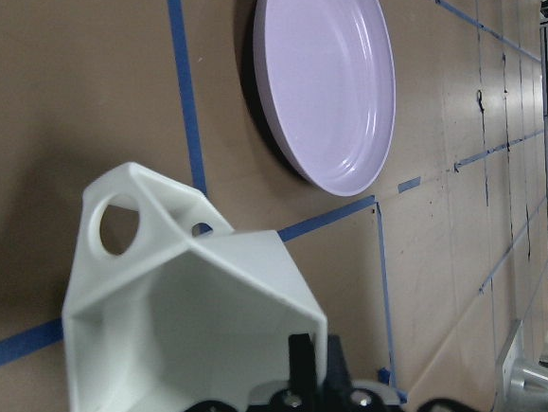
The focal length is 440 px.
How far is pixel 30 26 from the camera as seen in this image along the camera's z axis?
7.27 inches

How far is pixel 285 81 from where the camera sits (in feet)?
1.034

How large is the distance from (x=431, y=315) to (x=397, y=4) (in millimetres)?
393

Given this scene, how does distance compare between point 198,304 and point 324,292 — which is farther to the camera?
point 324,292

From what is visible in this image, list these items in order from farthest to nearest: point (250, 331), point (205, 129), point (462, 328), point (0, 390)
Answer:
1. point (462, 328)
2. point (205, 129)
3. point (250, 331)
4. point (0, 390)

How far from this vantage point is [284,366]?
0.188 meters

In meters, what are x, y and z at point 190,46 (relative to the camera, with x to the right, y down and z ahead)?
(-0.048, -0.092, 0.253)

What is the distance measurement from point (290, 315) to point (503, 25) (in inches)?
42.12

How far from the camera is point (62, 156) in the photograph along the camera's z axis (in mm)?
196

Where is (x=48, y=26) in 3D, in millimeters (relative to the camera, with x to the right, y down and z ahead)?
(-98, -78, 191)

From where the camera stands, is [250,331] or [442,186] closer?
[250,331]

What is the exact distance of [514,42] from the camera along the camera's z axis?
1.103 meters

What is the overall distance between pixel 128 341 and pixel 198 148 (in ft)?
0.384

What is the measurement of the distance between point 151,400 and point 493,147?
0.890 m

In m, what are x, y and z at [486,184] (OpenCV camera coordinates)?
(0.415, -0.042, 0.841)

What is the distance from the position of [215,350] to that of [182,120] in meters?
0.126

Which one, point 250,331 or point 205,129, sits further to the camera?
point 205,129

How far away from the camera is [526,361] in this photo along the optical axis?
0.989 meters

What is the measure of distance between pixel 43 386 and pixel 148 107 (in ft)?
0.456

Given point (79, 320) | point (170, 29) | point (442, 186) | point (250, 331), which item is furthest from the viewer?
point (442, 186)

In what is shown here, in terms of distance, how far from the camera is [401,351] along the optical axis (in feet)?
1.648

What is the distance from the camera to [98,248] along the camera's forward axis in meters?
0.159

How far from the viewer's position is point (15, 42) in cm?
18.0
